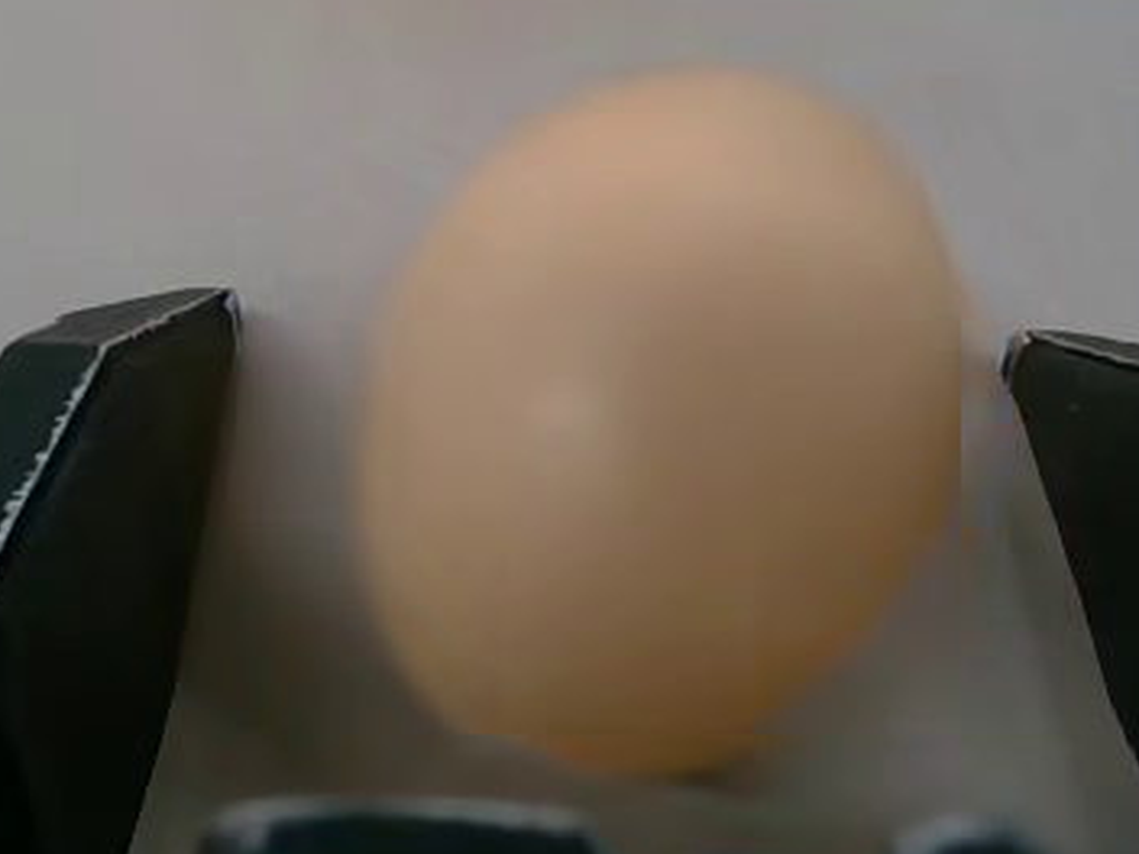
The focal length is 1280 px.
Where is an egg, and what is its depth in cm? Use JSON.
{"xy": [664, 363], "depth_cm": 7.4}
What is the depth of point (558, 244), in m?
0.078
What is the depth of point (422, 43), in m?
0.126
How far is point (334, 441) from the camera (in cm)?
10.4
